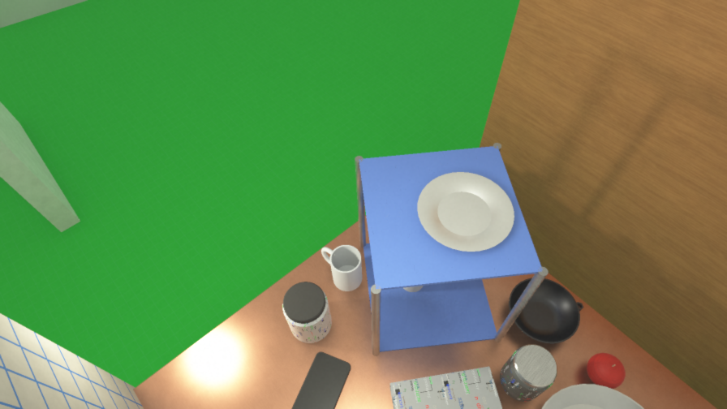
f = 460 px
Q1. Need depth of the plate near (466, 211) from the camera. (in mm) Answer in a sentence.
A1. It's 744 millimetres away.

Q2. Say the depth of the bowl near (547, 312). (in mm) Tell me briefly.
A2. About 966 millimetres from the camera.

Q3. Checking: how far is the jar near (528, 372) from my camera right now? (in mm) Answer in a sentence.
A3. I'd estimate 794 millimetres.

Q4. Let me check the distance from the spot at (602, 144) to the spot at (152, 168). (in mm) Answer in a sentence.
A4. It's about 2060 millimetres.

